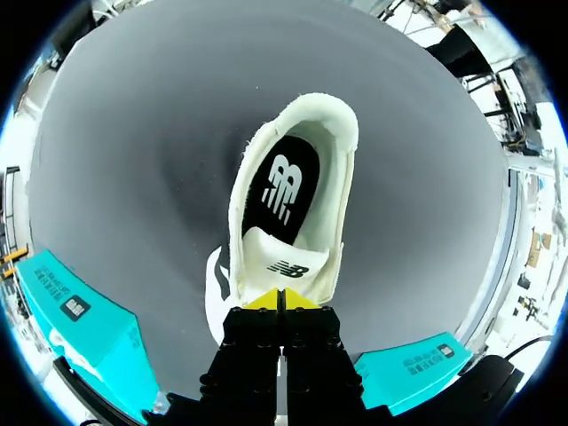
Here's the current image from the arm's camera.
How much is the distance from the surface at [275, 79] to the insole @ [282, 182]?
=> 13.9 centimetres
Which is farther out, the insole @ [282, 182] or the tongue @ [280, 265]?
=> the insole
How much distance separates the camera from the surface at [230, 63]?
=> 17.2 centimetres
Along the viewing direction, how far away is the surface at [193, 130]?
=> 18.3 centimetres
